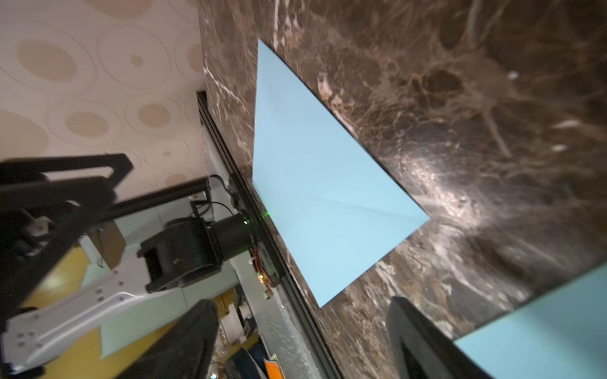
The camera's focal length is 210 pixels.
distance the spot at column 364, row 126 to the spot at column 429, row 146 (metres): 0.038
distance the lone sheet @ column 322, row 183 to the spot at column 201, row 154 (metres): 0.534
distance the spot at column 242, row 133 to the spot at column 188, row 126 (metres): 0.301
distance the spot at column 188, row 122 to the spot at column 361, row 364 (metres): 0.546
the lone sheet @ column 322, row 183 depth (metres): 0.171
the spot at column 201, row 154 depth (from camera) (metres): 0.602
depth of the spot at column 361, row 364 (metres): 0.204
